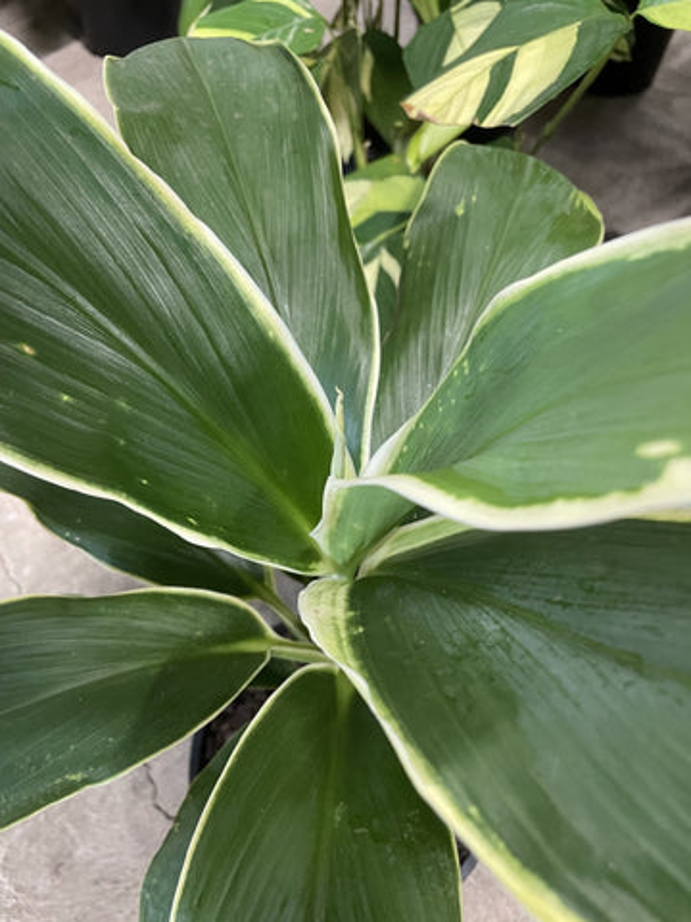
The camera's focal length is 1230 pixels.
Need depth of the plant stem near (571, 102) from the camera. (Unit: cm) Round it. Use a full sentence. The plant stem near (571, 102) has a depth from the camera of 68cm.
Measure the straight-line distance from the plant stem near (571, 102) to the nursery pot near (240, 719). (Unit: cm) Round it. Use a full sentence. Taking depth into account, the plant stem near (571, 102) and the nursery pot near (240, 719) are 38cm apart.
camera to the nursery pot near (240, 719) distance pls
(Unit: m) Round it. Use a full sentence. From where the picture was taken, the nursery pot near (240, 719) is about 0.65m away.
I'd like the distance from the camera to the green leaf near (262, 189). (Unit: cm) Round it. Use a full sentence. The range from the camera to the green leaf near (262, 189) is 50cm.
